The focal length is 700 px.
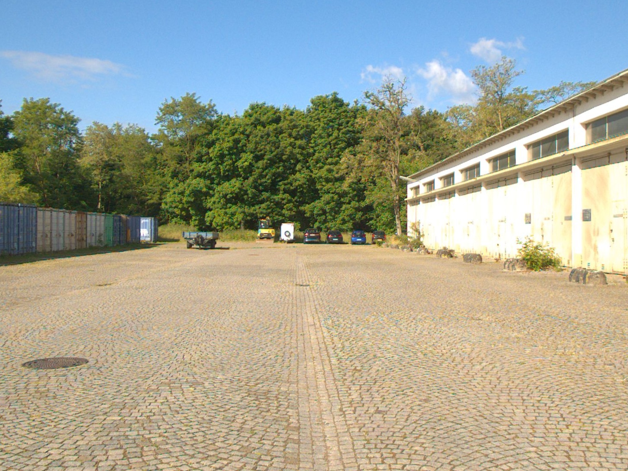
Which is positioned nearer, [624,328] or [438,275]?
[624,328]

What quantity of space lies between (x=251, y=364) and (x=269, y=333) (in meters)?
2.42

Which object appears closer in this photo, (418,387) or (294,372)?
(418,387)

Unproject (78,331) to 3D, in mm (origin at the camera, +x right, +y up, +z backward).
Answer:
(-3630, -1417, -10771)

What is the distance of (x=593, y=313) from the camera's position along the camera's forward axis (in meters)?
12.1

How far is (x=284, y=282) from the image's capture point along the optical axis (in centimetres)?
2195

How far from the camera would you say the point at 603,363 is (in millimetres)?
7738

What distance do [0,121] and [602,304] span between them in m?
68.1

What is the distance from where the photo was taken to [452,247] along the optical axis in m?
44.0

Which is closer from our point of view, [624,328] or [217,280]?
[624,328]

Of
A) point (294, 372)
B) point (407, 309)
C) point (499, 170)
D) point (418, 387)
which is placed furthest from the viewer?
point (499, 170)

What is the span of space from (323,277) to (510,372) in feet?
54.2

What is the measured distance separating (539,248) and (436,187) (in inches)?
968

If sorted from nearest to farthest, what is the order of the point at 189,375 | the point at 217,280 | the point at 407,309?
the point at 189,375, the point at 407,309, the point at 217,280

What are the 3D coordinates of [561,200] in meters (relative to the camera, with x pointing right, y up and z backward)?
(9.24, 1.26, -26.06)

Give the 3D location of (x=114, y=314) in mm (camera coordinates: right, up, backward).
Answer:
(-3762, -1413, -13207)

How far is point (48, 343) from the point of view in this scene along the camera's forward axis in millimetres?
9653

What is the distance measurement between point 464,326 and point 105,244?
151 ft

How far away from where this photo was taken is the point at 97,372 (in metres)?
7.77

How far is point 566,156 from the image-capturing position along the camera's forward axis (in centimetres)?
2516

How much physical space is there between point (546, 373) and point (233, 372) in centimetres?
334

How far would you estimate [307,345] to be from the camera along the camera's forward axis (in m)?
9.73

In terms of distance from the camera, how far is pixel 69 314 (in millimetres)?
13153
